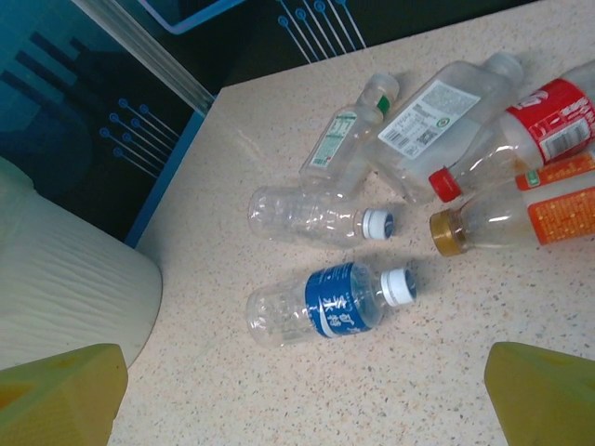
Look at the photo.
<question>A laser rangefinder at the camera fires one pulse that strikes both the orange-labelled bottle at (539, 210) and the small green-labelled bottle at (344, 139). Does the reflection off the orange-labelled bottle at (539, 210) come back earlier?</question>
<answer>yes</answer>
<question>From the camera's perspective, should a hand pushing the orange-labelled bottle at (539, 210) sideways away from the gripper start on its left or right side?</question>
<answer>left</answer>
<question>Which way would a fan aimed from the red-labelled bottle at (548, 121) at the blue-labelled bottle at (325, 305) push the air, left or right as seen by the camera?</question>
<answer>left</answer>
<question>Suppose the image is rotated so its left edge becomes the top edge. Would the red-labelled bottle at (548, 121) be above or below the blue-labelled bottle at (325, 305)?</question>
<answer>below</answer>
<question>If a robot cleared objects in order of distance from the camera, nearest first, would the small green-labelled bottle at (344, 139) be cleared before the orange-labelled bottle at (539, 210)?</question>
<answer>no</answer>
<question>From the wrist camera's view, which side of the small green-labelled bottle at (344, 139) faces away from the gripper: right or left?</question>
<answer>right</answer>
